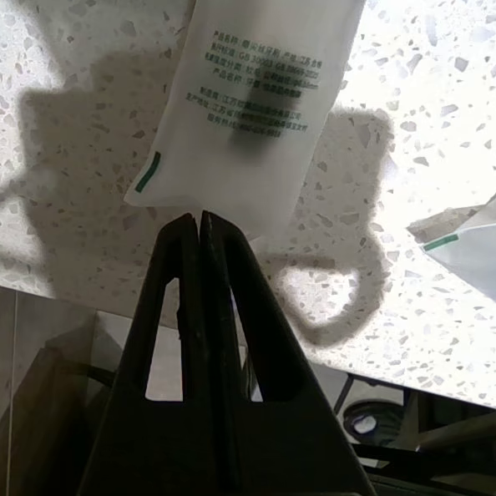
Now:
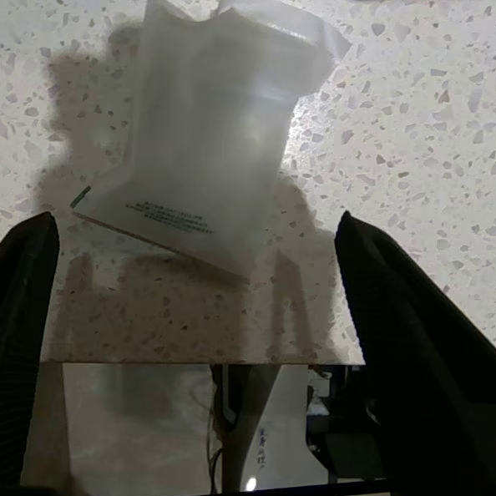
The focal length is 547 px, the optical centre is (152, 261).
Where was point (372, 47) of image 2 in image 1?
out of view
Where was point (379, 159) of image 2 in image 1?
out of view
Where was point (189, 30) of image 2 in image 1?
out of view
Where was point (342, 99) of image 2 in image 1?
out of view
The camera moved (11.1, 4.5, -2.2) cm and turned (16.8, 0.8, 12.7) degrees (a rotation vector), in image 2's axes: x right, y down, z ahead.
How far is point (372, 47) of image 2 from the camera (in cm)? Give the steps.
Match in image 1: out of view, so can't triangulate
Depth ~ 17.8 cm
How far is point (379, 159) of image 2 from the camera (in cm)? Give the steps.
Match in image 1: out of view, so can't triangulate
Depth ~ 18.7 cm
